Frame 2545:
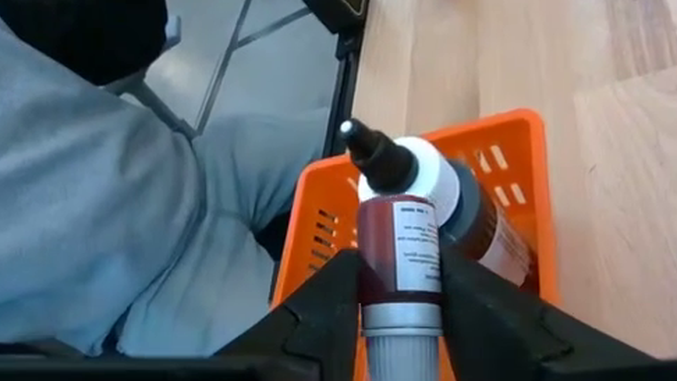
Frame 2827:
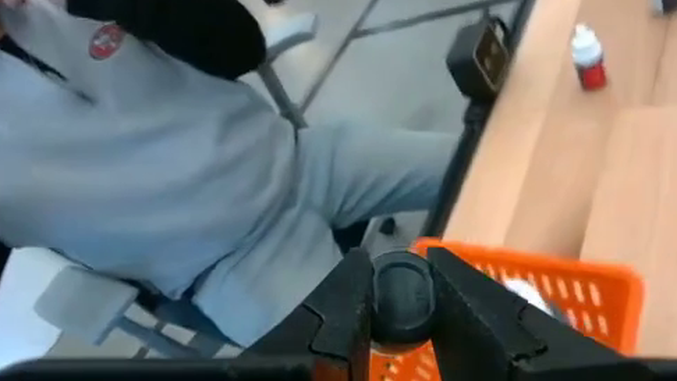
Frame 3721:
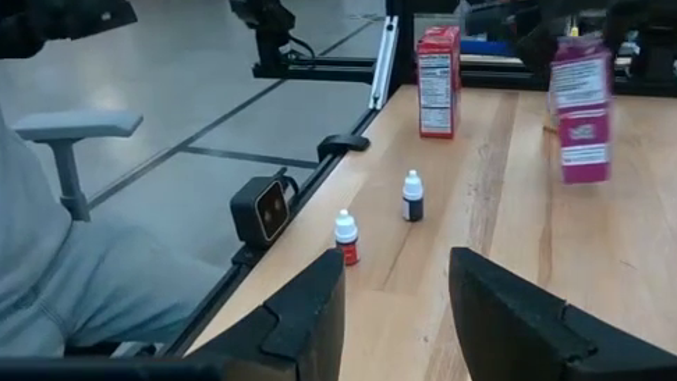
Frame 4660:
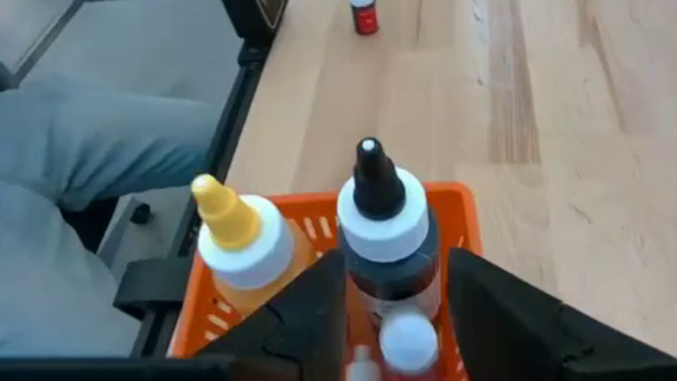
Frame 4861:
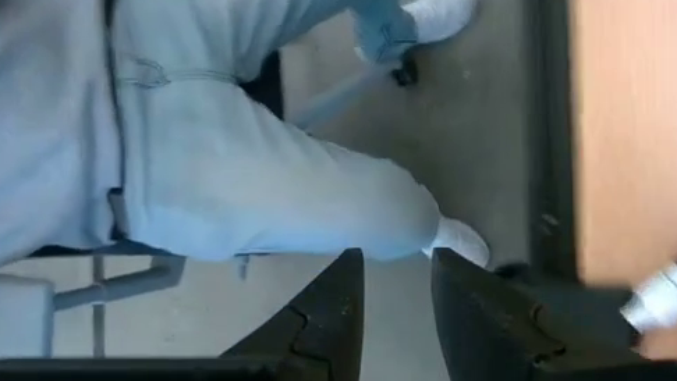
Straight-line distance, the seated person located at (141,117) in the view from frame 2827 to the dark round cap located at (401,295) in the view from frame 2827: 62 cm.
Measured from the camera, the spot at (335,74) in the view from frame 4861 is 109 cm away.
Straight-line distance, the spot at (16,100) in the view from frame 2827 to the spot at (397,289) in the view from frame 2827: 65 cm.
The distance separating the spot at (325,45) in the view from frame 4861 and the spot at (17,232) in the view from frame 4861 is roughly 82 cm.
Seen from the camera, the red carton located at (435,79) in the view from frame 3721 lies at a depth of 52 cm.
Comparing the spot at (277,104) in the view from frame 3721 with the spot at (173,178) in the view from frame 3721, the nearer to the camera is the spot at (173,178) in the view from frame 3721.
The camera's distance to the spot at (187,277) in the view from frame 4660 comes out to 24 cm.
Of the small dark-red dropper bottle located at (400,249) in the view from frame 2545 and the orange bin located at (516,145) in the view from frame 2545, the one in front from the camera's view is the small dark-red dropper bottle.
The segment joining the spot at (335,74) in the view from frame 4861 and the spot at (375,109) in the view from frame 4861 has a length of 16 cm.
